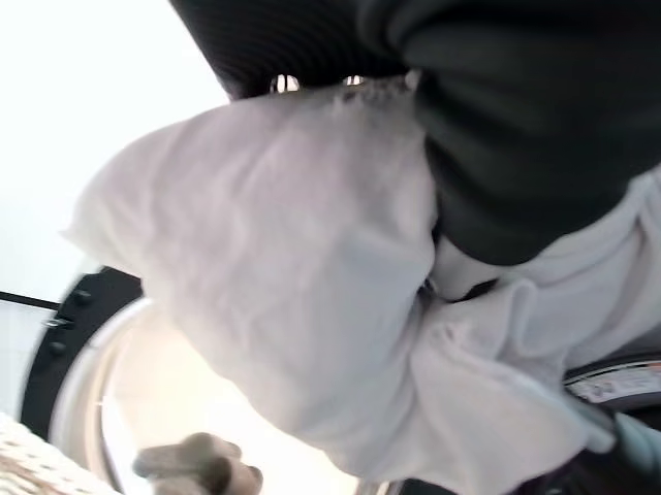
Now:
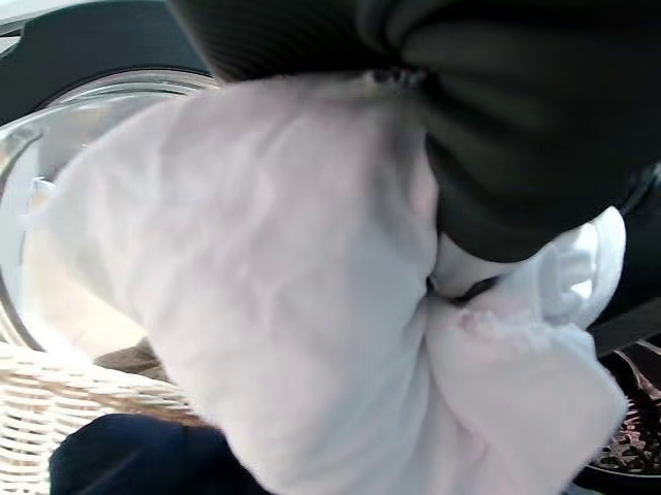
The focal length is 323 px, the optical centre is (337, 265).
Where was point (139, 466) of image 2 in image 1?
out of view
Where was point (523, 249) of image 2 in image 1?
on the gripper
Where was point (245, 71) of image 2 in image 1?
on the gripper
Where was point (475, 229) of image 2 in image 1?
on the gripper
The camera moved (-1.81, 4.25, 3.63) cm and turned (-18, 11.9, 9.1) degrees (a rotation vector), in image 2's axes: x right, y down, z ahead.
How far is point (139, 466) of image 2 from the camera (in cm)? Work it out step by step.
Match in image 1: out of view, so can't triangulate
Depth by eye ≈ 14.8 cm
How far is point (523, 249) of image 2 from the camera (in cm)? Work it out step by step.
Match in image 1: it moves with the camera, so can't triangulate
Depth by eye ≈ 6.8 cm
